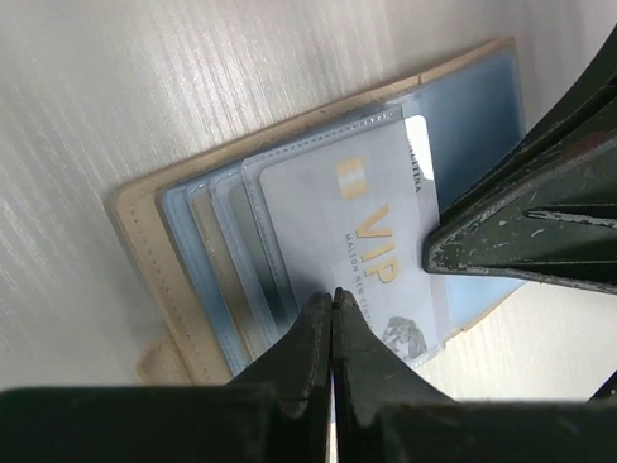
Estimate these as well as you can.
(1) Find the distance between the open holder located at <140, 208> and the camera.
Solution: 128 millimeters.
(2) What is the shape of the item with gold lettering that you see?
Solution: Rectangle with rounded corners
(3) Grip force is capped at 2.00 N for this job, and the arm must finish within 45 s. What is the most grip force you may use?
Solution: 2.00 N
(4) Let me check the distance from the open holder located at <140, 208> to the card located at <348, 225>.
Solution: 62 millimeters.
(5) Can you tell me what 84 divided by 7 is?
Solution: 12
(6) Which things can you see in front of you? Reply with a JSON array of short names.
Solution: ["card holder", "VIP card", "pale tabletop", "dark gripper fingers"]
(7) Need depth of the card located at <348, 225> from the camera.
Solution: 155 millimeters.
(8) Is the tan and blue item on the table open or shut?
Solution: It is open, with its blue inside showing.
